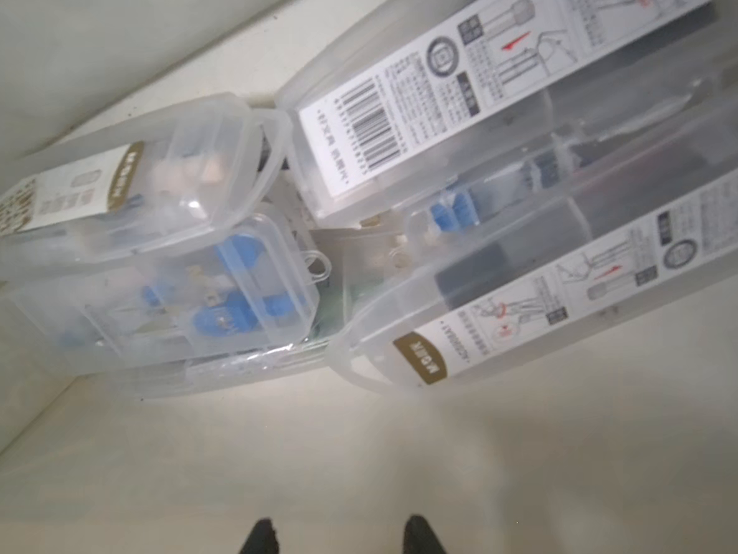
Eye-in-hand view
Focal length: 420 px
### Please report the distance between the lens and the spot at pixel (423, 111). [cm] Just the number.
12.0

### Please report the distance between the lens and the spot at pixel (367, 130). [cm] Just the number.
12.6

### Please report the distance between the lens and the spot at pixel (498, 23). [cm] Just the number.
10.9

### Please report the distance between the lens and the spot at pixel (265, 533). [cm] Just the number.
8.4

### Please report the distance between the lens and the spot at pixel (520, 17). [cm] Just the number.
10.8

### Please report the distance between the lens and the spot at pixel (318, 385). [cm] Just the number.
17.2

